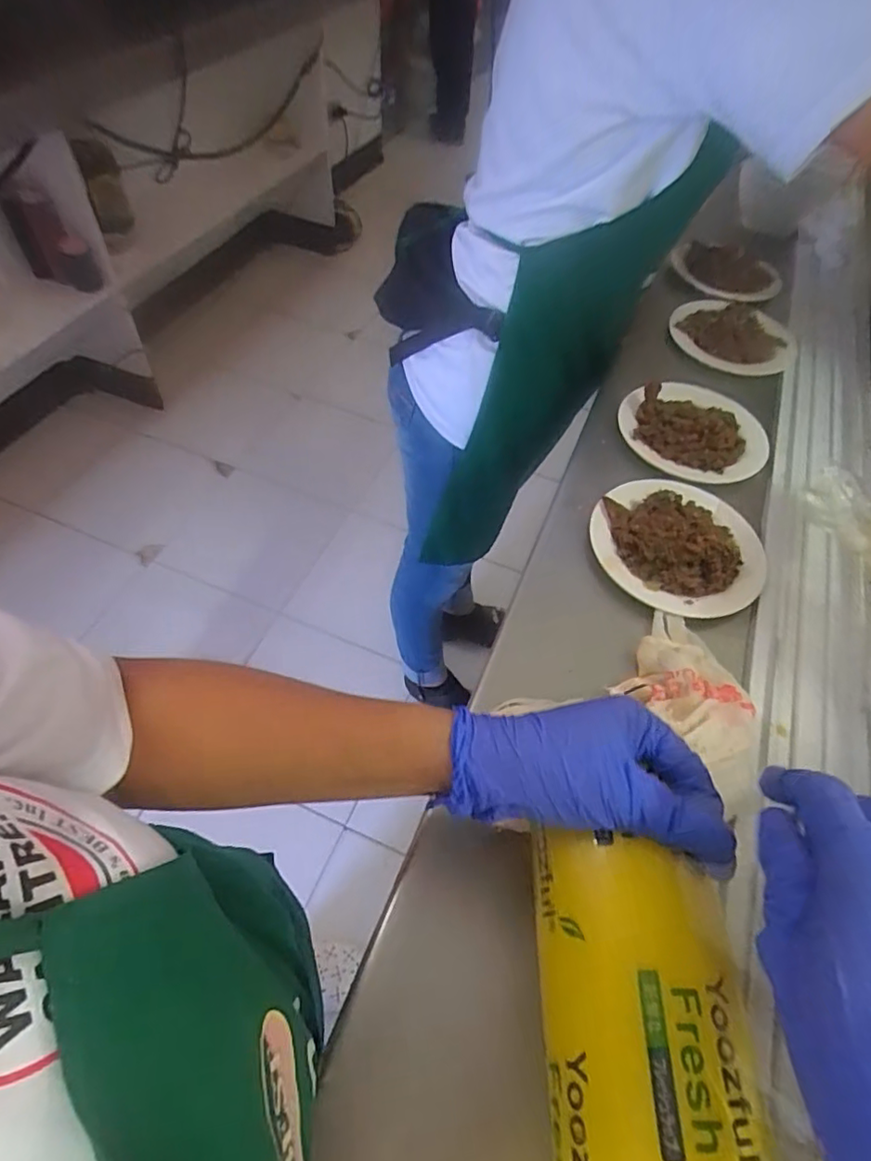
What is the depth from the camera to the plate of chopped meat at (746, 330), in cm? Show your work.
Opposite edges: (668, 328), (793, 349)
Physical span across the line of sight: about 15.8 cm
Span in the image = sqrt((793 - 668)^2 + (349 - 328)^2) = 127 px
Focal length: about 590 px
Distance = focal length * physical span / span in the image = 590 * 15.8 / 127 = 73.4 cm
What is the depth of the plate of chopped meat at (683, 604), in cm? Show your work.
Opposite edges: (591, 549), (764, 549)
Physical span across the line of sight: about 14.9 cm
Span in the image = 764 - 591 = 173 px
Distance = focal length * physical span / span in the image = 590 * 14.9 / 173 = 50.8 cm
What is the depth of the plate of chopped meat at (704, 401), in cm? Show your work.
Opposite edges: (619, 405), (766, 461)
Physical span across the line of sight: about 16.2 cm
Span in the image = sqrt((766 - 619)^2 + (461 - 405)^2) = 157 px
Distance = focal length * physical span / span in the image = 590 * 16.2 / 157 = 60.9 cm
